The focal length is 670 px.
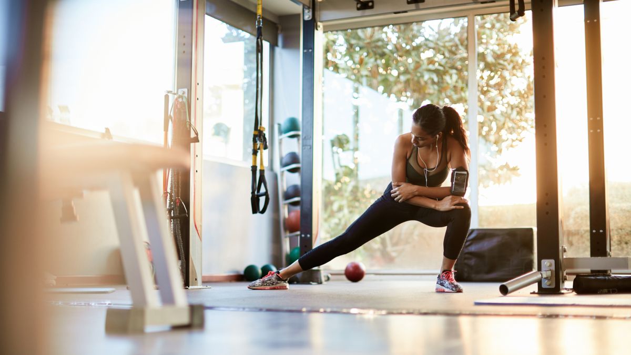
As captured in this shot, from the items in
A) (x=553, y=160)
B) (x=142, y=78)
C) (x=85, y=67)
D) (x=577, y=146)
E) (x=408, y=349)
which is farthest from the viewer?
(x=577, y=146)

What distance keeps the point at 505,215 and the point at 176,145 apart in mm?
3351

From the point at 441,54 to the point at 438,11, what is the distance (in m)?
0.42

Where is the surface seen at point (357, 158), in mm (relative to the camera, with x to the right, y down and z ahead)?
(415, -193, 6684)

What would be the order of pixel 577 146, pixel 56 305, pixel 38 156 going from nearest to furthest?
pixel 38 156 < pixel 56 305 < pixel 577 146

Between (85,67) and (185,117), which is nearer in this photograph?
(85,67)

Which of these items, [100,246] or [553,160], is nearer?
[553,160]

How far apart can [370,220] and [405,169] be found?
36cm

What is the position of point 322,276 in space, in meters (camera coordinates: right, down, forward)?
(0.05, 0.76, 5.18)

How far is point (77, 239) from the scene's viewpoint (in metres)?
4.50

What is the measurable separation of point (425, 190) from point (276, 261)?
3.17 metres

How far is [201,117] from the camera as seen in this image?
14.8 ft

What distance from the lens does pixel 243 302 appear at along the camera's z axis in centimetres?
279

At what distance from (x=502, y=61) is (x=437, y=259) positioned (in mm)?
1960

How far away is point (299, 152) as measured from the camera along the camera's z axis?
655 cm

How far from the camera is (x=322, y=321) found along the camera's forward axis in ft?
6.39

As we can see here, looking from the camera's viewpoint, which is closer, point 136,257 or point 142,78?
point 136,257

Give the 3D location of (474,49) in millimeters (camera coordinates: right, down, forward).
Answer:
(1491, -1207, 6328)

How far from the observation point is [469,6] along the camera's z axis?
6129 millimetres

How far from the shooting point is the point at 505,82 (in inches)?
249

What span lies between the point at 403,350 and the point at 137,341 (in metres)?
0.57

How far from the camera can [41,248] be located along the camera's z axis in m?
0.58

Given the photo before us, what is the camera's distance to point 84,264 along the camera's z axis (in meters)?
4.56
